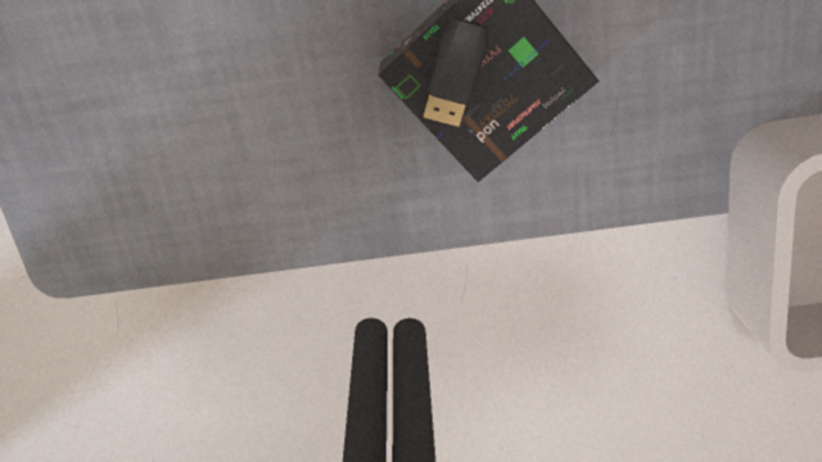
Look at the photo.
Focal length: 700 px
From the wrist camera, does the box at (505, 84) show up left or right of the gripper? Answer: Right.
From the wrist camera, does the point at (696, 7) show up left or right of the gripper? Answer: Right.
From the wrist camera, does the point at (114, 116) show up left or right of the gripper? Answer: Left.
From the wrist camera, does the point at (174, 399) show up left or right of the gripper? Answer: Left.
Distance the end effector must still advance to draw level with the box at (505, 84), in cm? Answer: 12.9cm.
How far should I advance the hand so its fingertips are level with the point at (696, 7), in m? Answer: 0.156m.
